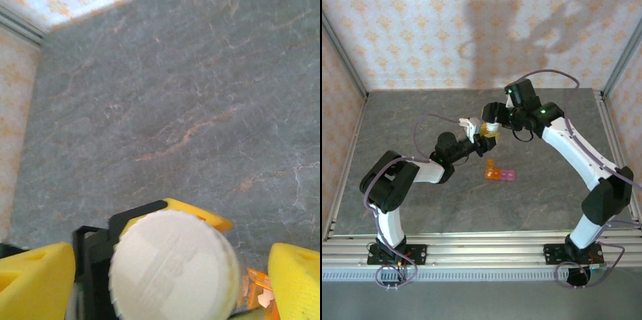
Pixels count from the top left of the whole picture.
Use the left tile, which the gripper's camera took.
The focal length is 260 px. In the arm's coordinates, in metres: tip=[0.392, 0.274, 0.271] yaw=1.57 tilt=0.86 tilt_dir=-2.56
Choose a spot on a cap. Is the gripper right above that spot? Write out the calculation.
Cap: at (171, 270)
Spot straight below the gripper: (171, 255)
Error right in the image ≈ 0.006 m
Error up in the image ≈ -0.003 m
Image right, in the arm's axes = (cos(yaw), sin(yaw)) = (cos(1.57), sin(1.57)) = (0.001, 1.000)
Image up, in the arm's axes = (-sin(yaw), cos(yaw)) = (-1.000, 0.001)
Move = error right × image right + error up × image up = 0.006 × (0.001, 1.000) + (-0.003) × (-1.000, 0.001) = (0.003, 0.006) m
Goal = tip + move = (0.392, 0.274) + (0.003, 0.006) = (0.395, 0.280) m
Length of the move = √(0.003² + 0.006²) = 0.007 m
Lined up (within 0.02 m)? 0.007 < 0.02, so yes
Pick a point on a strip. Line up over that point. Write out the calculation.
Strip: at (258, 293)
Spot straight below the gripper: (171, 255)
Error right in the image ≈ -0.038 m (measured parallel to the ground, though from here the point appears right of the landing spot)
Error up in the image ≈ -0.070 m
Image right, in the arm's axes = (cos(yaw), sin(yaw)) = (cos(1.57), sin(1.57)) = (0.001, 1.000)
Image up, in the arm's axes = (-sin(yaw), cos(yaw)) = (-1.000, 0.001)
Move = error right × image right + error up × image up = -0.038 × (0.001, 1.000) + (-0.070) × (-1.000, 0.001) = (0.070, -0.038) m
Goal = tip + move = (0.392, 0.274) + (0.070, -0.038) = (0.462, 0.236) m
Length of the move = √(0.070² + (-0.038)²) = 0.080 m
Already lined up (within 0.02 m)? 0.080 ≥ 0.02, so no
